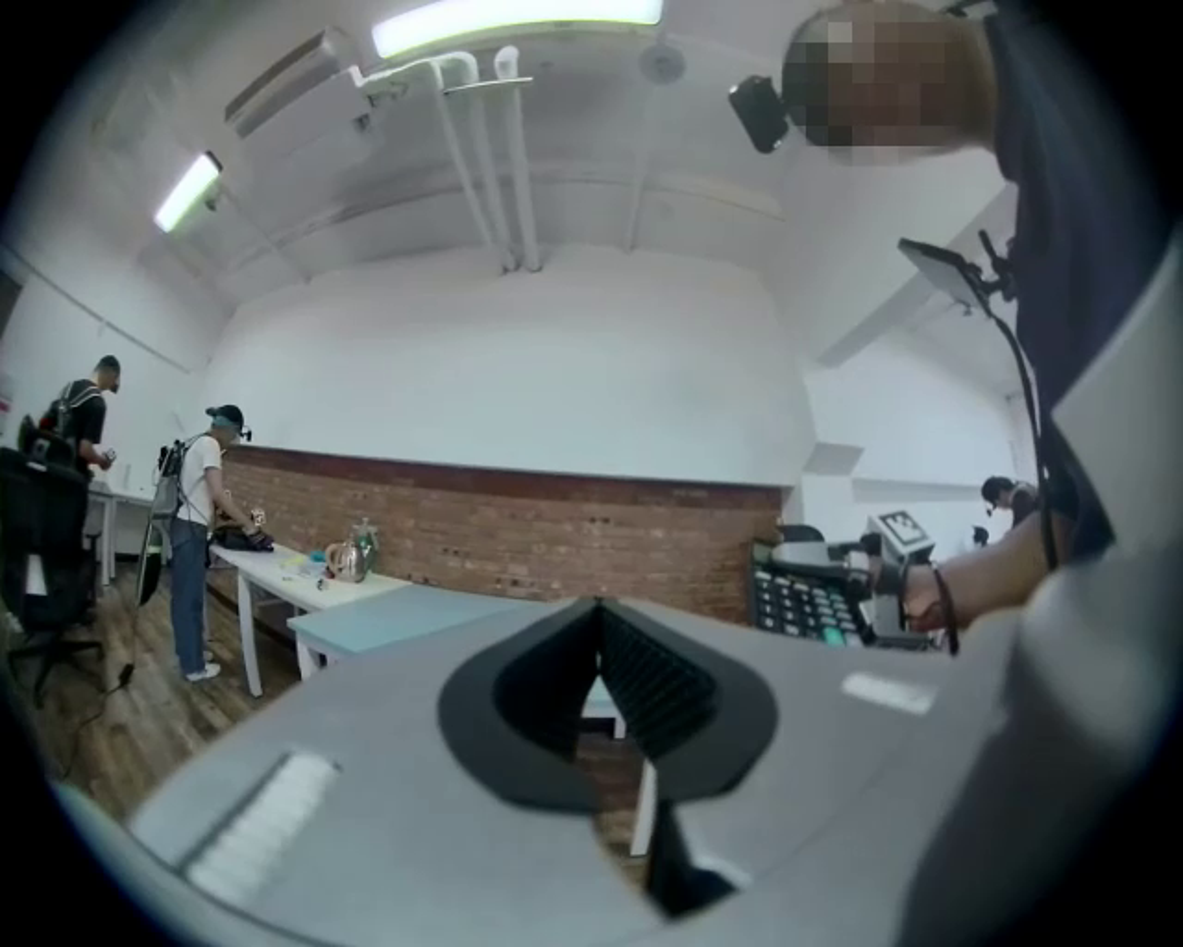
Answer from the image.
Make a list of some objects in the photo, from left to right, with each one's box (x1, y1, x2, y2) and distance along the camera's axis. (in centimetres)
- silver kettle: [325, 538, 368, 583]; 108.1 cm
- black office chair: [778, 523, 824, 544]; 117.6 cm

